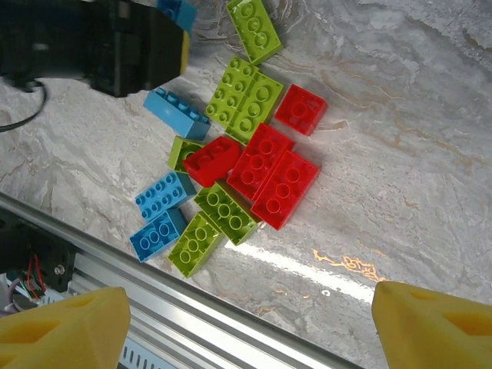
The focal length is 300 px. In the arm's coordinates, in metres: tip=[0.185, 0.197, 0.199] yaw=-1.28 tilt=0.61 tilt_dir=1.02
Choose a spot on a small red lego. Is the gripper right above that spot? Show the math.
Small red lego: pixel (301, 111)
Where the gripper would land: (339, 223)
Error right in the image ≈ -0.024 m
Error up in the image ≈ 0.096 m
Image right, in the arm's axes = (cos(yaw), sin(yaw)) = (cos(-1.28), sin(-1.28)) = (0.287, -0.958)
Image up, in the arm's axes = (-sin(yaw), cos(yaw)) = (0.958, 0.287)
Move = error right · image right + error up · image up = -0.024 · (0.287, -0.958) + 0.096 · (0.958, 0.287) = (0.085, 0.051) m
Target = tip + move = (0.185, 0.197) + (0.085, 0.051) = (0.270, 0.248) m
Distance to move = √(0.085² + 0.051²) = 0.099 m
Lined up (within 0.02 m)? 0.099 ≥ 0.02, so no
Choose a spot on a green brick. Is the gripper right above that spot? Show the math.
Green brick: pixel (201, 237)
Where the gripper would land: (339, 223)
Error right in the image ≈ -0.130 m
Error up in the image ≈ -0.016 m
Image right, in the arm's axes = (cos(yaw), sin(yaw)) = (cos(-1.28), sin(-1.28)) = (0.287, -0.958)
Image up, in the arm's axes = (-sin(yaw), cos(yaw)) = (0.958, 0.287)
Move = error right · image right + error up · image up = -0.130 · (0.287, -0.958) + (-0.016) · (0.958, 0.287) = (-0.053, 0.120) m
Target = tip + move = (0.185, 0.197) + (-0.053, 0.120) = (0.132, 0.317) m
Distance to move = √((-0.053)² + 0.120²) = 0.131 m
Lined up (within 0.02 m)? 0.131 ≥ 0.02, so no
